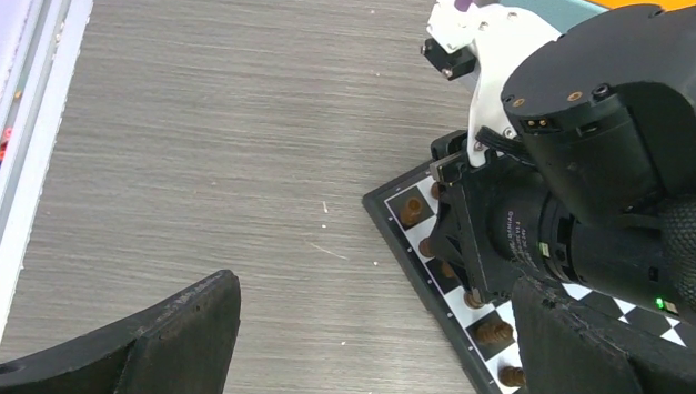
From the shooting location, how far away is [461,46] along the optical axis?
0.223 meters

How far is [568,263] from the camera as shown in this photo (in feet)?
0.670

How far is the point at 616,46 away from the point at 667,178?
0.142ft

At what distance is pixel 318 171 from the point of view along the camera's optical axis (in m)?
0.442

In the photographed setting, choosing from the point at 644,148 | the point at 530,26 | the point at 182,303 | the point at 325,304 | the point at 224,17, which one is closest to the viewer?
the point at 182,303

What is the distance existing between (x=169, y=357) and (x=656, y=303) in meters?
0.169

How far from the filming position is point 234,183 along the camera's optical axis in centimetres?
43.6

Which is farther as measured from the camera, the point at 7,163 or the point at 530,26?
the point at 7,163

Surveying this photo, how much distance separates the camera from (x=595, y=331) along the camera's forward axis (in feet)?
0.295

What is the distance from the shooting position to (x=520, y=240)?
0.747 feet

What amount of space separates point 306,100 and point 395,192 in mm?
126

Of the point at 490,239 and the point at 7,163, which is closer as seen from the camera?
the point at 490,239

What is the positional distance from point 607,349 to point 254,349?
1.137ft

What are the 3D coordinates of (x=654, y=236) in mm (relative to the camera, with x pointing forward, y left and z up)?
(165, -111, -14)

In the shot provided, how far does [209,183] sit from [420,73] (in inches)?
8.92

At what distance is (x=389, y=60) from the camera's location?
1.578ft

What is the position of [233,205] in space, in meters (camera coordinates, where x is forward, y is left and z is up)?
(0.429, 0.100, -0.008)

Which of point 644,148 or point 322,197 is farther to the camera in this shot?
point 322,197

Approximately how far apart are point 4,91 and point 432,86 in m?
0.399

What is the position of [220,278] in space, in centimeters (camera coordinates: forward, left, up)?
(13.8, 3.6, -2.3)

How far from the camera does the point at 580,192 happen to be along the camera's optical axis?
15.8 cm

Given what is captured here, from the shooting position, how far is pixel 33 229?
419 mm

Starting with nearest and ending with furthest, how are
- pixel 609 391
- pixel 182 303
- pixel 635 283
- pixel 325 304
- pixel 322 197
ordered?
pixel 609 391 < pixel 182 303 < pixel 635 283 < pixel 325 304 < pixel 322 197
